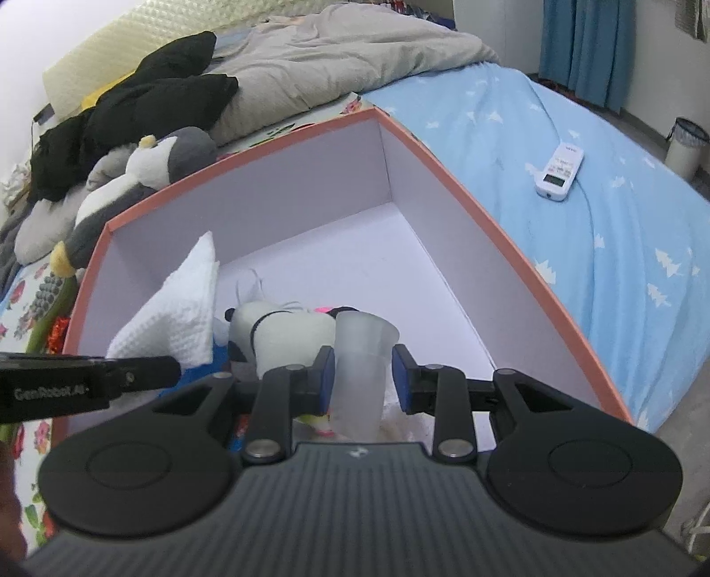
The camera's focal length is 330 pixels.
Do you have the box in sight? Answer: Yep.
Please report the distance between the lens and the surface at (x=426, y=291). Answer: About 11.0 in.
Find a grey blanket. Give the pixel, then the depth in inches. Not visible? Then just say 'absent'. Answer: (x=333, y=58), 23.9 in
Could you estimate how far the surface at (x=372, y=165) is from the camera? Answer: About 12.7 in.
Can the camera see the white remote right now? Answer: Yep.
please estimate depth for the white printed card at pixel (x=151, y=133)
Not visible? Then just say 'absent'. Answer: absent
